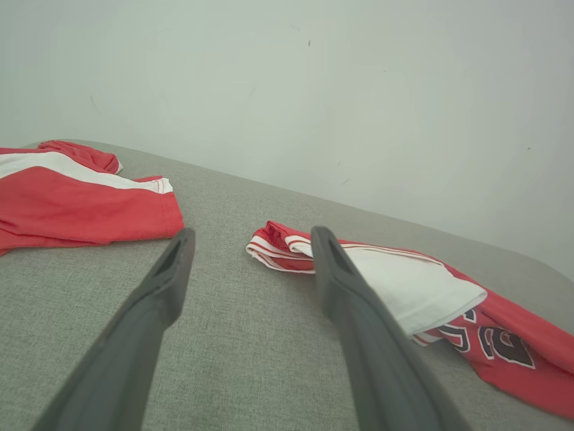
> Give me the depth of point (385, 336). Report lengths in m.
0.066 metres
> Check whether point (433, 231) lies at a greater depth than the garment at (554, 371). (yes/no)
Yes
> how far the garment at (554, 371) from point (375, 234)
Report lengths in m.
0.235 metres
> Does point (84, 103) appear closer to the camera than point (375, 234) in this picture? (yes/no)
No
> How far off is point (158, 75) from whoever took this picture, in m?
0.571 metres
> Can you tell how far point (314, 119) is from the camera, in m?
0.650 metres
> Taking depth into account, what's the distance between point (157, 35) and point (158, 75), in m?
0.073 metres
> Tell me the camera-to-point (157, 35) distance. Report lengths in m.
0.542 metres
